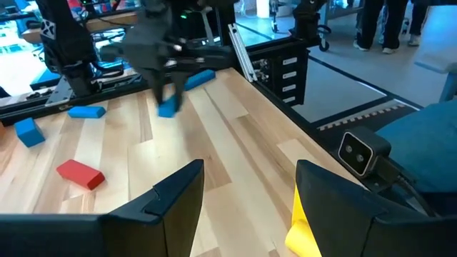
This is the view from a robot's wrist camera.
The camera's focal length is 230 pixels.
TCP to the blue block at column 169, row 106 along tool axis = 24.1 centimeters
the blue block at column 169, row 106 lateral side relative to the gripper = left
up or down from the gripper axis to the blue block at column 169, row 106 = down
